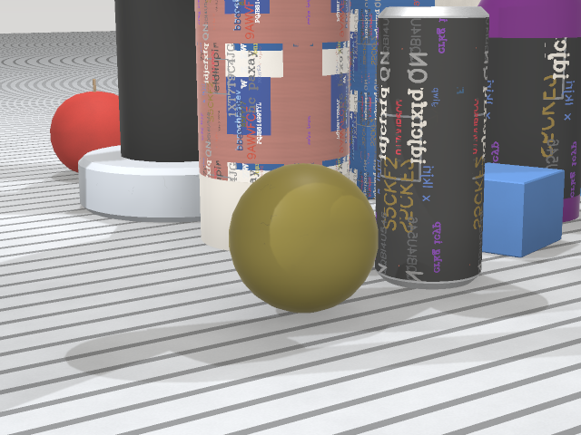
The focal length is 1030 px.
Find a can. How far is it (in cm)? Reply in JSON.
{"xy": [430, 144], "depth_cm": 47.8}
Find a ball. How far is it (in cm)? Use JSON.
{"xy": [303, 237], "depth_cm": 42.5}
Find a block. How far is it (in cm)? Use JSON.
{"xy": [521, 208], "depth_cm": 55.0}
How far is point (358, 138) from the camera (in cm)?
72.5
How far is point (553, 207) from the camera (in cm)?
58.2
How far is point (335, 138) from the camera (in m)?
0.573
